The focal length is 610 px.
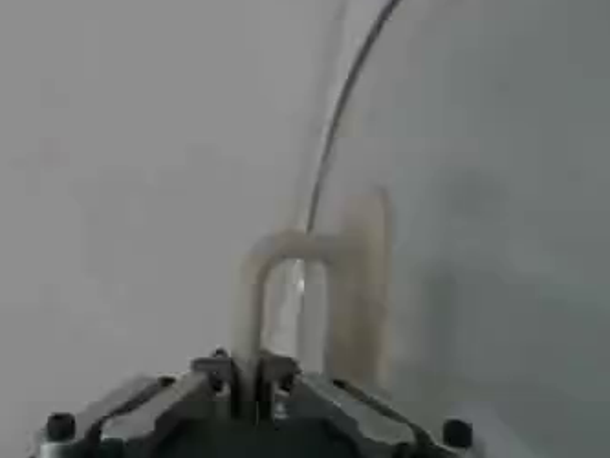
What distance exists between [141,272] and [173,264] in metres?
0.022

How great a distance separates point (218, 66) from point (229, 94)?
1.9 centimetres

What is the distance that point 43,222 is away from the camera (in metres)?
0.375

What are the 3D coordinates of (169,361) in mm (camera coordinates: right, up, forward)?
(-99, -96, 430)

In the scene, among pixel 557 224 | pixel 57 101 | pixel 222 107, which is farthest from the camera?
pixel 222 107

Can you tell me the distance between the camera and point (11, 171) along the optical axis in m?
0.361

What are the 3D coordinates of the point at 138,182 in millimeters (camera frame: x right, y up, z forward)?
(-110, 31, 386)

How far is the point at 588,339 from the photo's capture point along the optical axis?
0.182m

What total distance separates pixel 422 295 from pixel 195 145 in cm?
19.1

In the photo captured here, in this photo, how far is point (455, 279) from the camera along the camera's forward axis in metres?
0.245

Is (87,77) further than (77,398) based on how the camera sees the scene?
No

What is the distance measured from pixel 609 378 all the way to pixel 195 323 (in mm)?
298

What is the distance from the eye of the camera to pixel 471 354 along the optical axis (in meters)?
0.231

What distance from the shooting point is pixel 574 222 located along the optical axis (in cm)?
19.2

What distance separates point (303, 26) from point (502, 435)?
0.272m

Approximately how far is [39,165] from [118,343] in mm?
136

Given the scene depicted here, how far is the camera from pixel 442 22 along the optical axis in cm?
27.3

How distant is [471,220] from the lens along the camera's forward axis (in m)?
0.238

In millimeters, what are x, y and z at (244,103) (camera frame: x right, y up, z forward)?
(-41, 82, 391)

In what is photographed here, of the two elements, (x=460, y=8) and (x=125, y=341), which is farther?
(x=125, y=341)

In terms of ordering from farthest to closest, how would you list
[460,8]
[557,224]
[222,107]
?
1. [222,107]
2. [460,8]
3. [557,224]

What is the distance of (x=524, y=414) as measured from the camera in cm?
20.3

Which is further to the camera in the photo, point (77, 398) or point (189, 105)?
point (77, 398)
